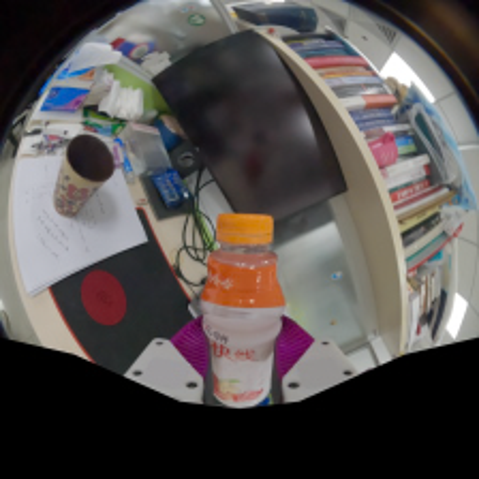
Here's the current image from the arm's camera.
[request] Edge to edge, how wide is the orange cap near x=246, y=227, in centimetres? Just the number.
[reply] 1.7
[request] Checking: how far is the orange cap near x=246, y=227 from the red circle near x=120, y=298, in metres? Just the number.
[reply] 0.265
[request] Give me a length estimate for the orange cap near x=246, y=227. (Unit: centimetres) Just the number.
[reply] 3.3
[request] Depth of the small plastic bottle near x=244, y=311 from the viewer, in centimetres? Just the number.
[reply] 9.5
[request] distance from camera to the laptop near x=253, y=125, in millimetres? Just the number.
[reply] 389
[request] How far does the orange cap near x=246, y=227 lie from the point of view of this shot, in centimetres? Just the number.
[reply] 10.3
